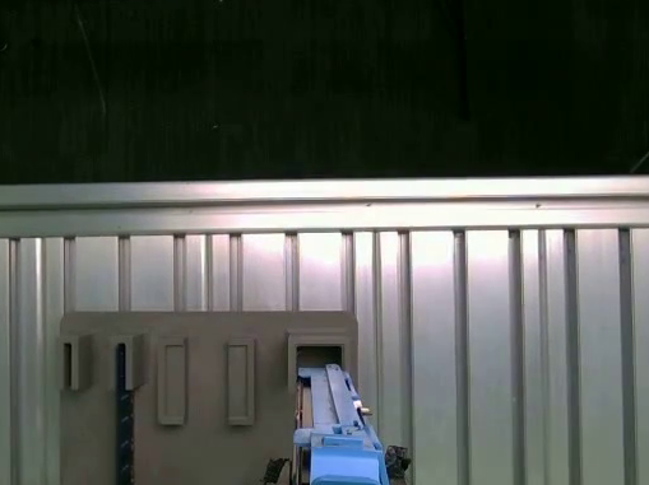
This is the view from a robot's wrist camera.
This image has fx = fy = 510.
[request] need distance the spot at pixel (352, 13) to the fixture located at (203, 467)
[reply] 112.3 cm
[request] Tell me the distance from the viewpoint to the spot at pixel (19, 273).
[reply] 34.7 cm
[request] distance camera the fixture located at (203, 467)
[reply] 33.4 cm
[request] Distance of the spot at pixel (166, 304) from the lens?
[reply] 34.9 cm
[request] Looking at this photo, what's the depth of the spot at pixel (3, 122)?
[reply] 115.8 cm
